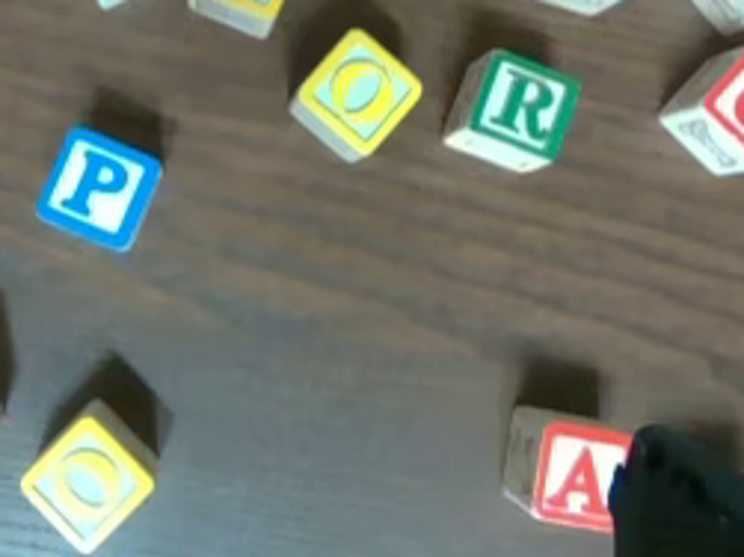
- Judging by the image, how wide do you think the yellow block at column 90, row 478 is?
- Approximately 34 mm.
